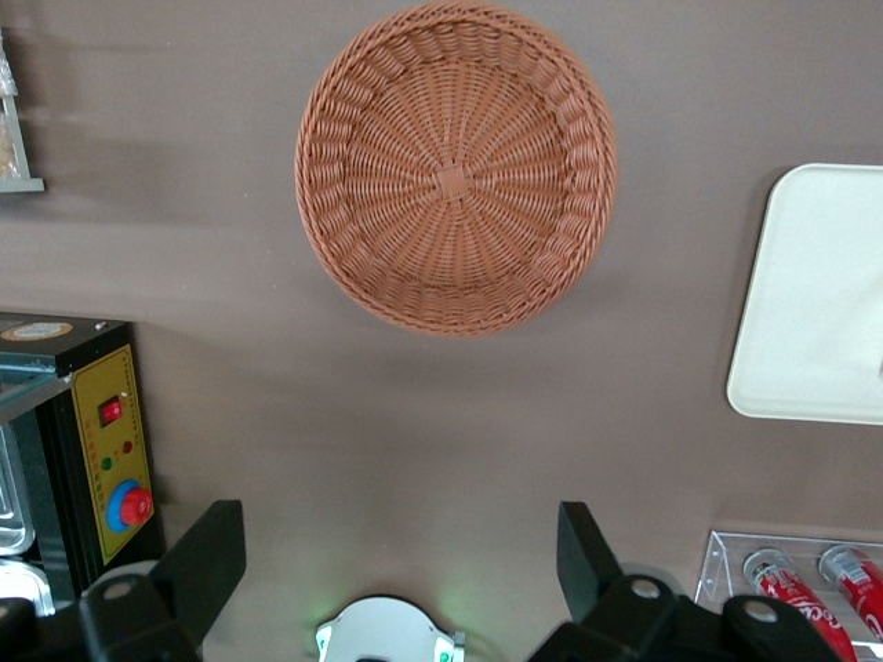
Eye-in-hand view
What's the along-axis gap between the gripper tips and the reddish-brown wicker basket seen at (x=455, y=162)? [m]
Around 0.390 m

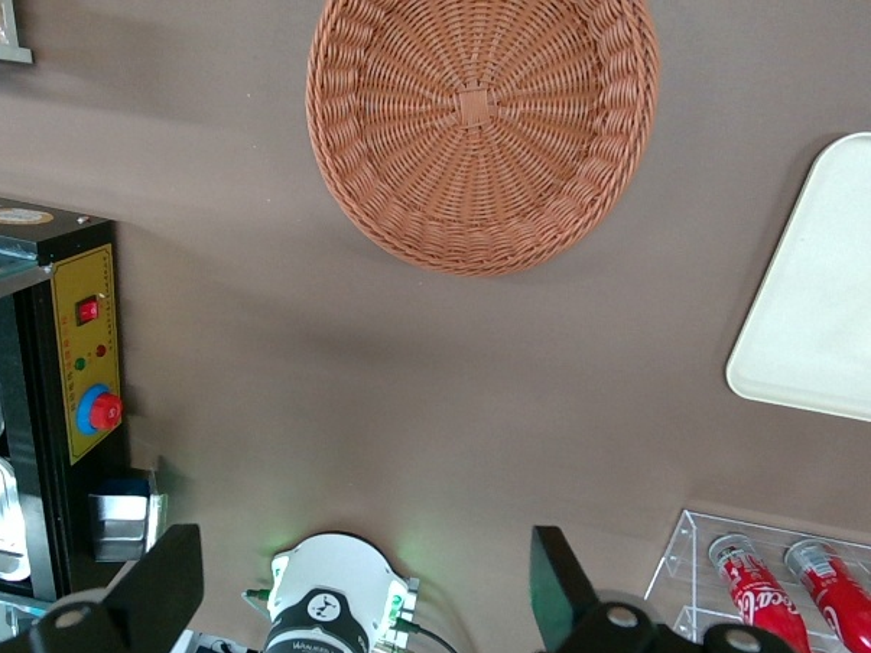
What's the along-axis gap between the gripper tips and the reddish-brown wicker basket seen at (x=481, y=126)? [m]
Around 0.390 m

